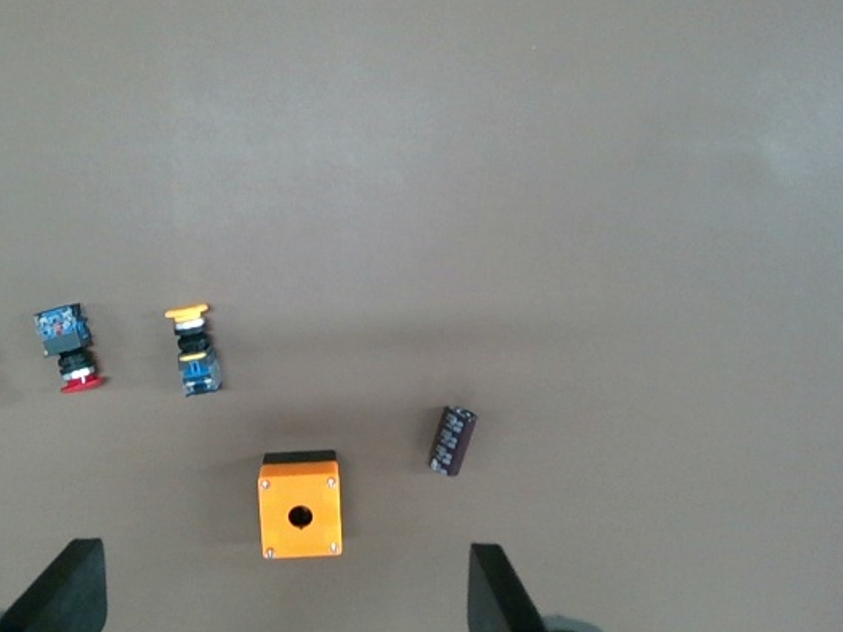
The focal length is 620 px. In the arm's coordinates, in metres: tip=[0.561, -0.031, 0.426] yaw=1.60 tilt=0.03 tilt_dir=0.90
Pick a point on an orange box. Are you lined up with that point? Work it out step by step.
Orange box: pixel (300, 483)
Going straight down, the gripper lands at: (309, 336)
Error right in the image ~ -0.010 m
Error up in the image ~ -0.125 m
Image right, in the arm's axes = (cos(yaw), sin(yaw)) = (cos(1.60), sin(1.60)) = (-0.029, 1.000)
Image up, in the arm's axes = (-sin(yaw), cos(yaw)) = (-1.000, -0.029)
Move = error right * image right + error up * image up = -0.010 * (-0.029, 1.000) + (-0.125) * (-1.000, -0.029) = (0.125, -0.006) m
New position = tip + move = (0.561, -0.031) + (0.125, -0.006) = (0.686, -0.037) m
Length of the move = sqrt(0.125**2 + (-0.006)**2) = 0.125 m
Lined up (within 0.02 m)? 0.125 >= 0.02, so no
